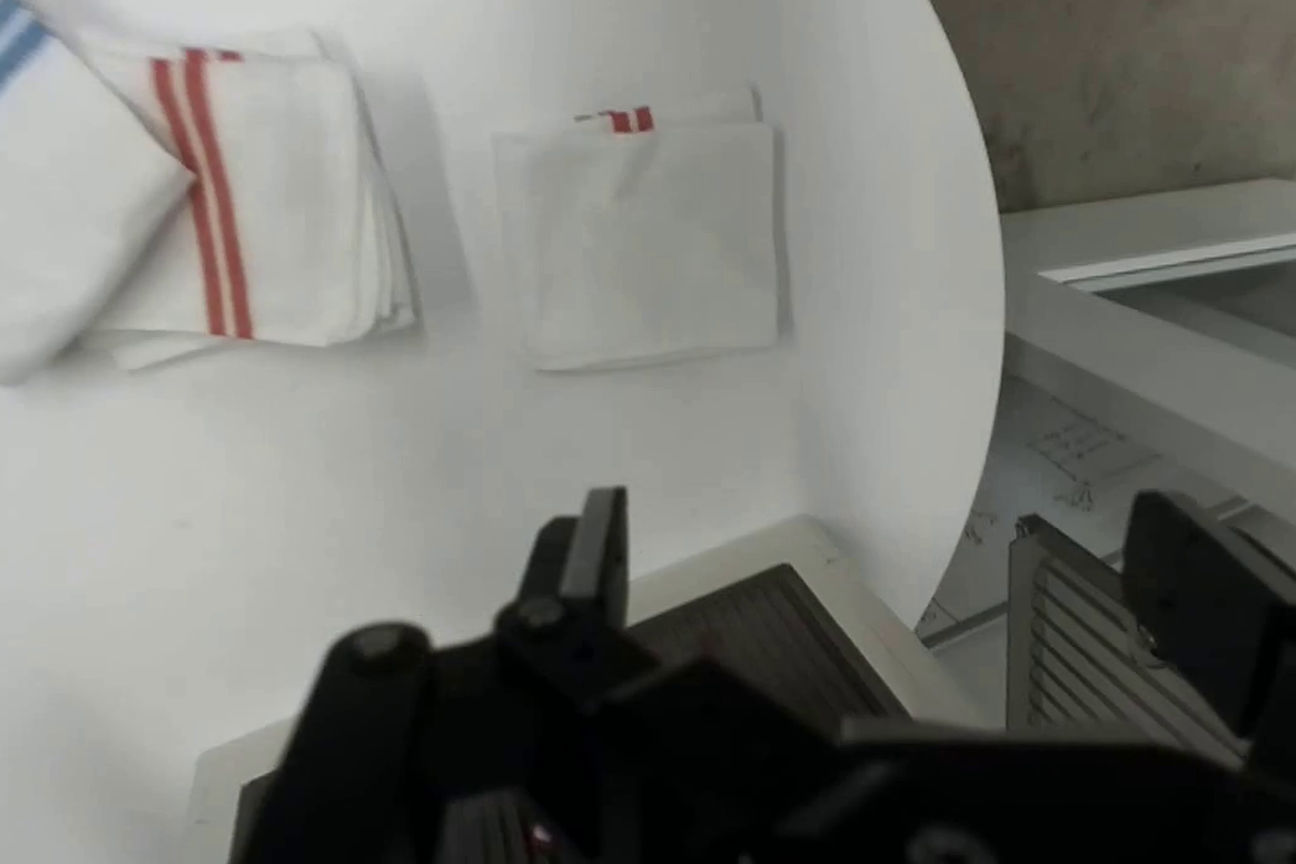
The white towel at (637, 212) has a width of 6.7 inches.
